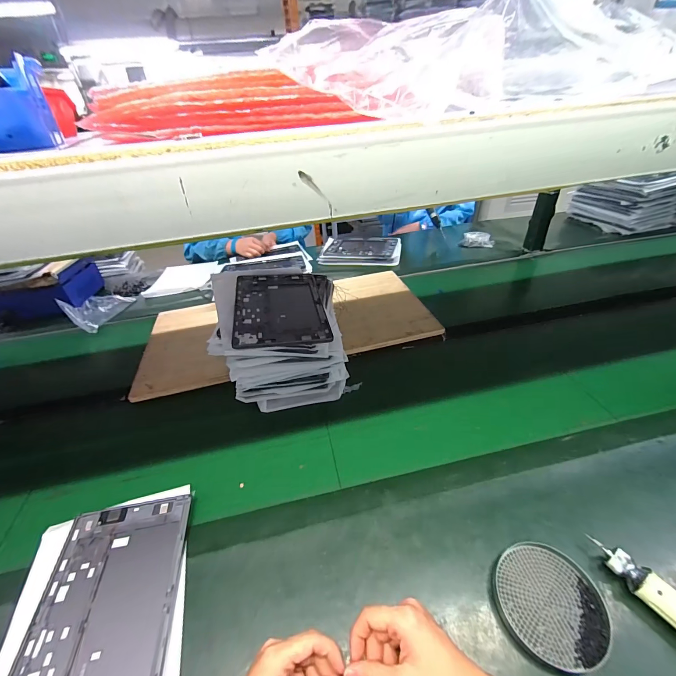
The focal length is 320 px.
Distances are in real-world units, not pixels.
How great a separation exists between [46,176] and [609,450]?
732 mm

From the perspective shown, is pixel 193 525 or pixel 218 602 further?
pixel 193 525

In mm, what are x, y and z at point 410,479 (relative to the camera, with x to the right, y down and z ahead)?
(113, 219, 493)

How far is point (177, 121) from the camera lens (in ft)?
0.902

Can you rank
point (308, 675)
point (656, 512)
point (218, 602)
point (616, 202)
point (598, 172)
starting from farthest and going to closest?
1. point (616, 202)
2. point (656, 512)
3. point (218, 602)
4. point (308, 675)
5. point (598, 172)

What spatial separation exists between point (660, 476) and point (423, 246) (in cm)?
116.4

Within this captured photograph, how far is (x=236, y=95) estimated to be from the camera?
29.6cm

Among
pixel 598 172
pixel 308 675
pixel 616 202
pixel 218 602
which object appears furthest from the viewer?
pixel 616 202

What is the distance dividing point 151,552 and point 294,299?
45.6 cm

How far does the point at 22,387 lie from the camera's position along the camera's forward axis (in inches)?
31.82

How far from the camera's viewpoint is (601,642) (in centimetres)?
34.0

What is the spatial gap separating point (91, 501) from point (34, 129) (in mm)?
495

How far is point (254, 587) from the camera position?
1.305ft

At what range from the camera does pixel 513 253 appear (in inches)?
43.32

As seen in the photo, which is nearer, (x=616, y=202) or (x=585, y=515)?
(x=585, y=515)

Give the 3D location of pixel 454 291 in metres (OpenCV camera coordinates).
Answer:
(0.481, -0.190, 1.308)

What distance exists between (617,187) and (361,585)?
1.402 meters

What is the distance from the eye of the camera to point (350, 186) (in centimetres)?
22.9

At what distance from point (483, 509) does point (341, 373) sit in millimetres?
323

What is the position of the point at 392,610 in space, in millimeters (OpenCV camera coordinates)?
(56, 279, 326)

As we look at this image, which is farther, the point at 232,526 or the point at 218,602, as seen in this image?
the point at 232,526

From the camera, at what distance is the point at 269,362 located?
0.549m

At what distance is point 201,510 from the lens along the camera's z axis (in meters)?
0.469
